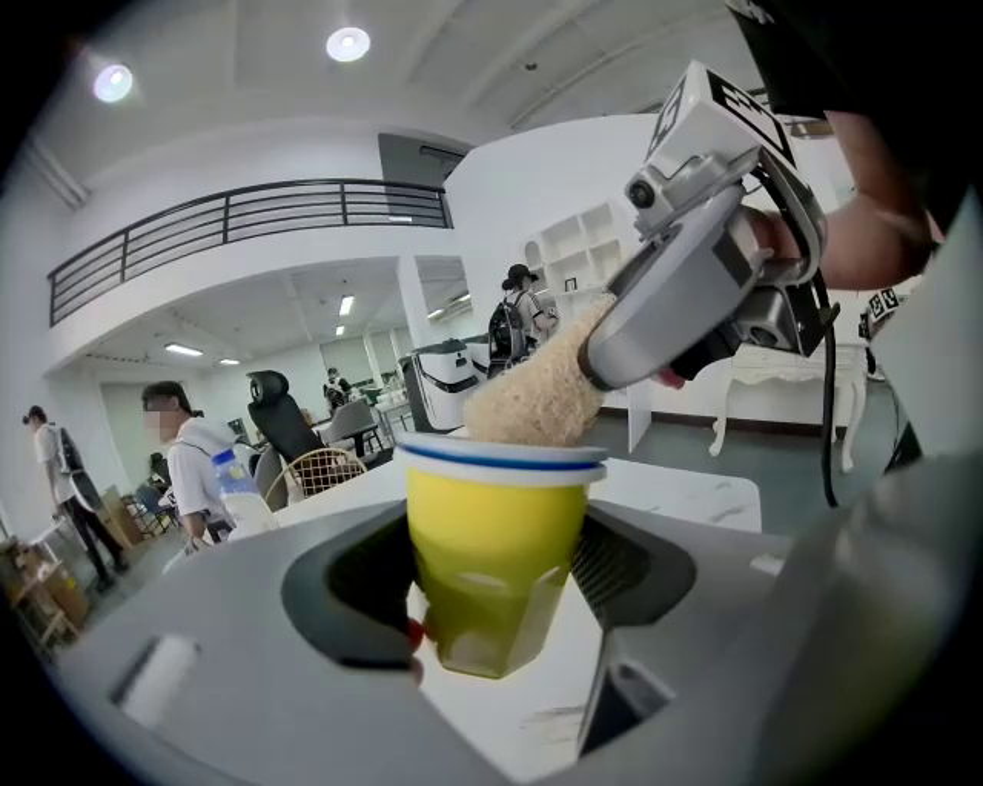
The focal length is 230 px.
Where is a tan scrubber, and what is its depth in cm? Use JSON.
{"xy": [541, 402], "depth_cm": 8.2}
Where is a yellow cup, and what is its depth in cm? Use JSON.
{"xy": [493, 533], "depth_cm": 6.3}
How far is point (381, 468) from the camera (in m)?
0.547
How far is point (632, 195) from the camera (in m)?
0.102
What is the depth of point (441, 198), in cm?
312.8
